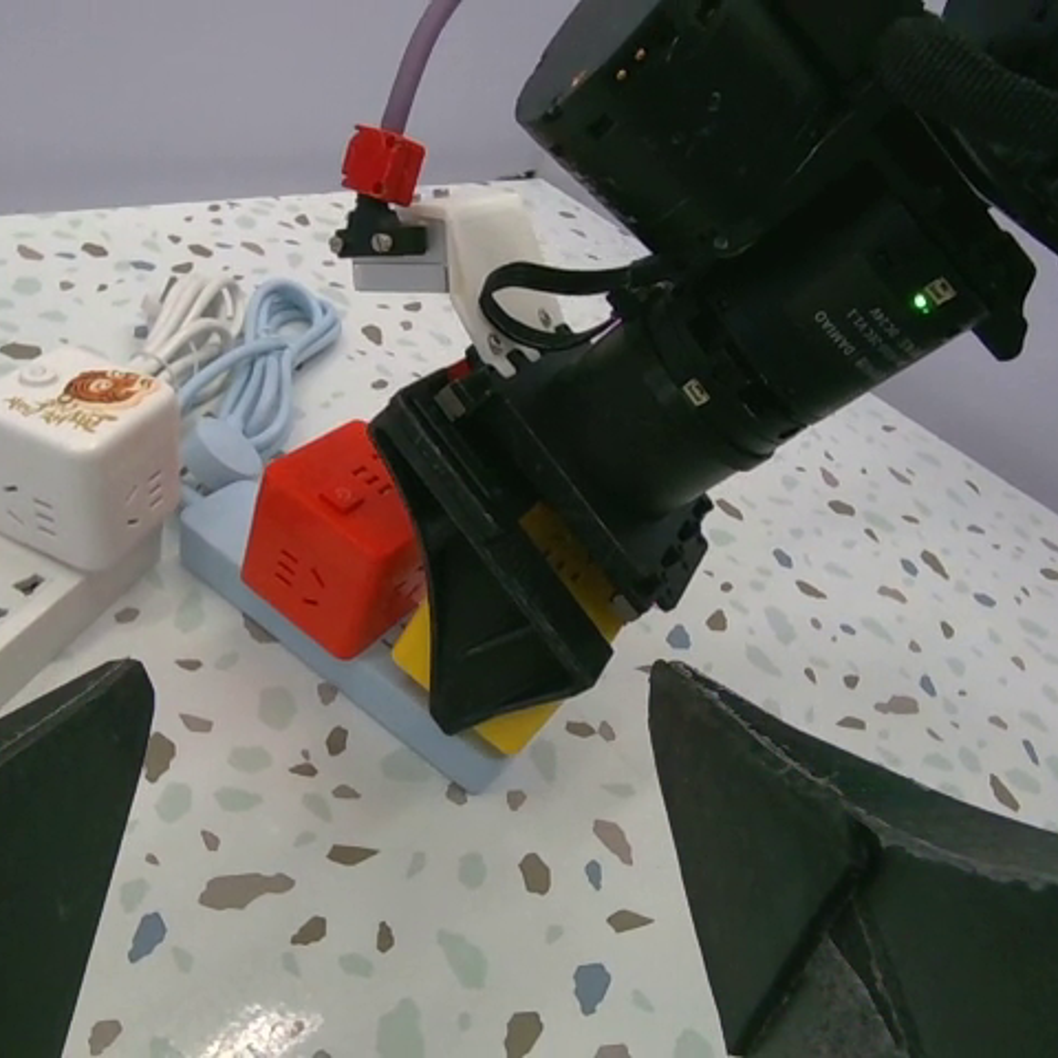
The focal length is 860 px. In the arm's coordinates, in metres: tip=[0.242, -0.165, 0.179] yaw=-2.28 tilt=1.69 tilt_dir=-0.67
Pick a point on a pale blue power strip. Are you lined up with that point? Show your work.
Pale blue power strip: at (217, 523)
Going straight down, the gripper lands at: (271, 1035)
Error right in the image ≈ -0.054 m
Error up in the image ≈ 0.187 m
Image right, in the arm's axes = (cos(yaw), sin(yaw)) = (cos(-2.28), sin(-2.28)) = (-0.651, -0.759)
Image up, in the arm's axes = (-sin(yaw), cos(yaw)) = (0.759, -0.651)
Move = error right · image right + error up · image up = -0.054 · (-0.651, -0.759) + 0.187 · (0.759, -0.651) = (0.177, -0.081) m
Goal = tip + move = (0.242, -0.165) + (0.177, -0.081) = (0.419, -0.246) m
Length of the move = √(0.177² + (-0.081)²) = 0.195 m
Lined up (within 0.02 m)? 0.195 ≥ 0.02, so no
